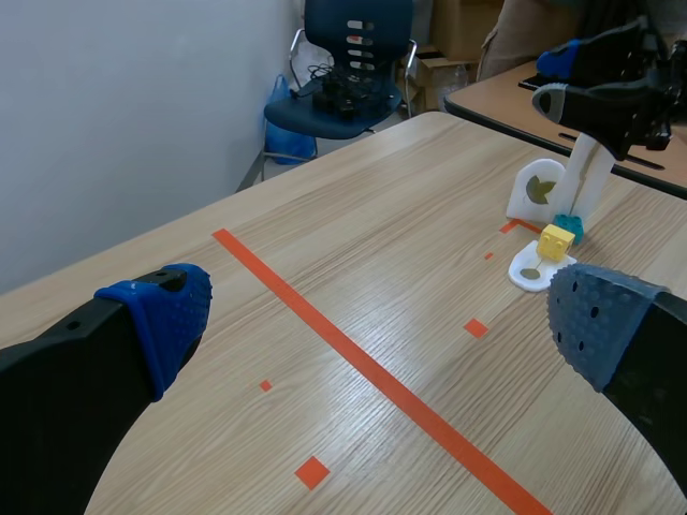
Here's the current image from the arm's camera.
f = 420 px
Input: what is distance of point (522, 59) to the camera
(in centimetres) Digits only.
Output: 110.9
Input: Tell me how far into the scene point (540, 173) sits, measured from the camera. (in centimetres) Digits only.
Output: 52.9
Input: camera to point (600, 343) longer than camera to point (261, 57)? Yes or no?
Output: no
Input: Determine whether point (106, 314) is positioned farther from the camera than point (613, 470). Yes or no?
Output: no
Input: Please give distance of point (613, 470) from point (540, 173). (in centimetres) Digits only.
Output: 34.5
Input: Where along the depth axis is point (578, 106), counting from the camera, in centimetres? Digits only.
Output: 37.1
